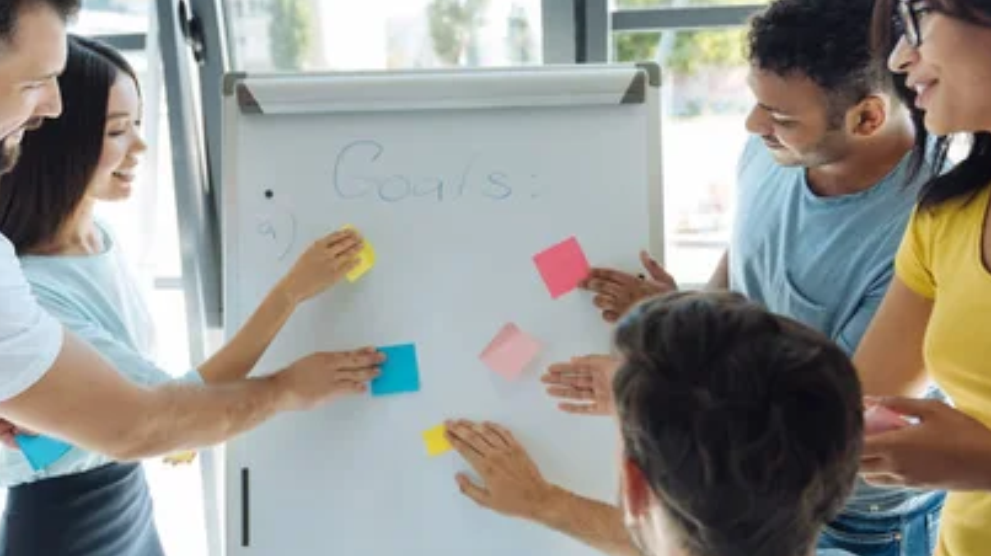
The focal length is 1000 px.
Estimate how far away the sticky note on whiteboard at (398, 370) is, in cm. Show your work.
Opposite edges: (394, 344), (394, 395)
Actual size ≈ 8.3 cm
Apparent size = 395 − 344 = 51 px
Distance from the camera = focal length × actual size / apparent size = 1000 × 8.3 / 51 = 162.7 cm
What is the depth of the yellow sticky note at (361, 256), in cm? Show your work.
Opposite edges: (367, 238), (350, 282)
Actual size ≈ 7.7 cm
Apparent size = √((367 − 350)² + (282 − 238)²) = 47 px
Distance from the camera = focal length × actual size / apparent size = 1000 × 7.7 / 47 = 163.8 cm
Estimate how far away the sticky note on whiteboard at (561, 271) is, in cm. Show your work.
Opposite edges: (551, 244), (573, 290)
Actual size ≈ 8.2 cm
Apparent size = √((573 − 551)² + (290 − 244)²) = 51 px
Distance from the camera = focal length × actual size / apparent size = 1000 × 8.2 / 51 = 160.8 cm
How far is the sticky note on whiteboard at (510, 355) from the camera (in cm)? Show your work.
Opposite edges: (526, 332), (494, 372)
Actual size ≈ 8.4 cm
Apparent size = √((526 − 494)² + (372 − 332)²) = 51 px
Distance from the camera = focal length × actual size / apparent size = 1000 × 8.4 / 51 = 164.7 cm
